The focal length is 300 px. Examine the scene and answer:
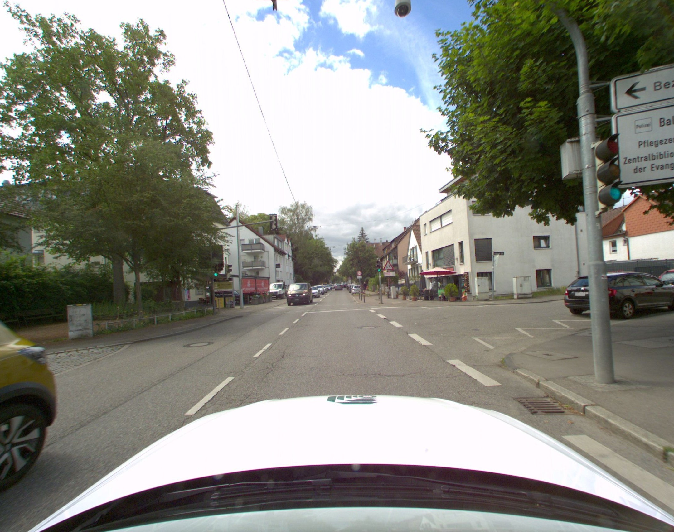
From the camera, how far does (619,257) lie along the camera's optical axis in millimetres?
31335

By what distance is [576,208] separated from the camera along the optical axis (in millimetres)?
7718

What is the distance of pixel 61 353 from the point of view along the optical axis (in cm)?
298

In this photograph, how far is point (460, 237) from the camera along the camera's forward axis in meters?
22.8

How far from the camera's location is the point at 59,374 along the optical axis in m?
2.89

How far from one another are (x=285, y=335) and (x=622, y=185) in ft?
28.1

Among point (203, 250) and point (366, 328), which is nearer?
point (366, 328)

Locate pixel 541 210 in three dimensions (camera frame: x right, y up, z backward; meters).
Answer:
(5.90, 1.56, -8.60)

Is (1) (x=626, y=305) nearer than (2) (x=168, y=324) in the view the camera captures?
Yes

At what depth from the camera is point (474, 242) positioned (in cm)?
2151

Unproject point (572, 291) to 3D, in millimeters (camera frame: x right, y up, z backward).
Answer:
(8217, -900, -10200)

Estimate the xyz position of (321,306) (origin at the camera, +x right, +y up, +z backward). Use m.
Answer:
(-1.13, -3.07, -22.77)

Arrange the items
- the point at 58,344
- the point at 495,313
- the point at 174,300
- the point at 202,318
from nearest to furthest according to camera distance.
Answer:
the point at 58,344 < the point at 495,313 < the point at 202,318 < the point at 174,300

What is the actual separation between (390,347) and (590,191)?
4767mm

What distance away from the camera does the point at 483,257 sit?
852 inches

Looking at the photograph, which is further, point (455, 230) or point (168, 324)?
point (455, 230)

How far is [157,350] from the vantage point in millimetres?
8134

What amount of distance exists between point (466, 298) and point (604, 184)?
64.1ft

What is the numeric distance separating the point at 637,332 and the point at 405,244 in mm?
45258

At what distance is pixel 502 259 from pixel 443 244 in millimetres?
5084

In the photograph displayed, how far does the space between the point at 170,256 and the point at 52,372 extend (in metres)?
11.6

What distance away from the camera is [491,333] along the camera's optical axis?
8291 millimetres

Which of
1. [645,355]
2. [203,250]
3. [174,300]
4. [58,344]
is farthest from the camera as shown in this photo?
[174,300]
